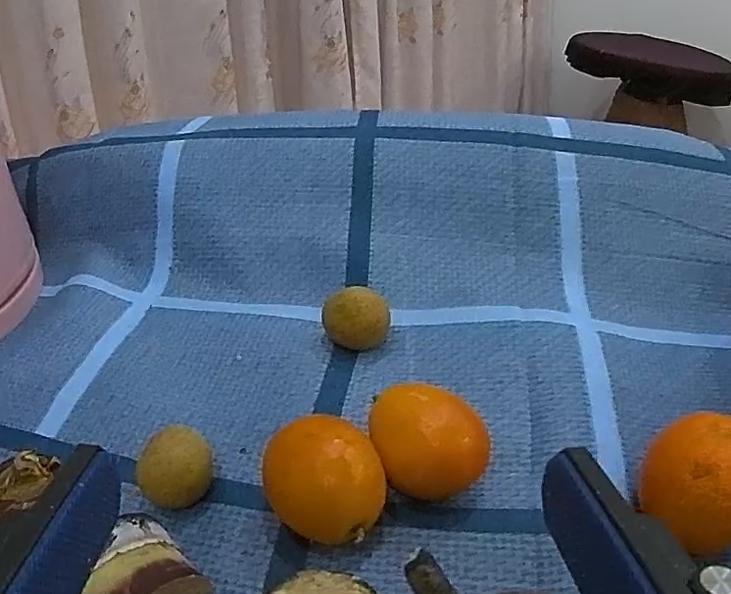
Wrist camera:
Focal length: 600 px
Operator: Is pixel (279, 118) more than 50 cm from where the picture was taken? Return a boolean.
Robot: false
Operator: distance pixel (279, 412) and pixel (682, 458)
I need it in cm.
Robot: 14.2 cm
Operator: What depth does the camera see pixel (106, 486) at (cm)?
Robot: 10.1 cm
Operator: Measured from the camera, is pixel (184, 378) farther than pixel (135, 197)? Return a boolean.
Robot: false
